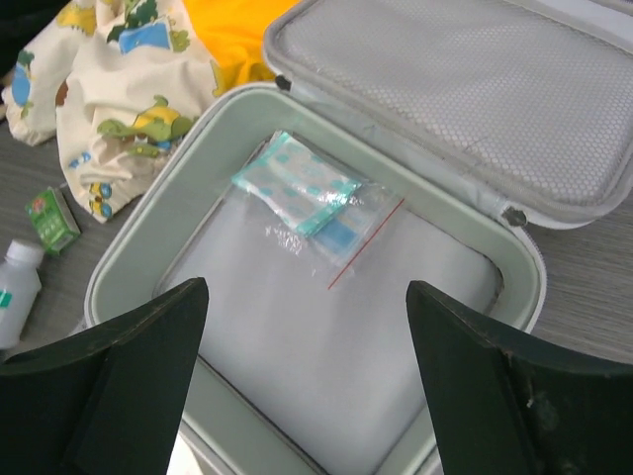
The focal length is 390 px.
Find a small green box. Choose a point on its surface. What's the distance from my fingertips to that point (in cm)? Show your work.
Where the fingertips would meet: pixel (305, 288), depth: about 14.9 cm
Small green box: pixel (55, 227), depth: about 38.2 cm
Ahead = object depth - fingertip depth = 38.2 - 14.9 = 23.3 cm
Right of the fingertips: about -25.1 cm
Down from the fingertips: about -3.3 cm
Distance = sqrt(ahead^2 + right^2 + down^2) = sqrt(23.3^2 + (-25.1)^2 + (-3.3)^2) = 34.4 cm
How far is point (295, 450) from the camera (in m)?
0.299
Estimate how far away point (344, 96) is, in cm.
24.4
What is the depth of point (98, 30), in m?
0.347
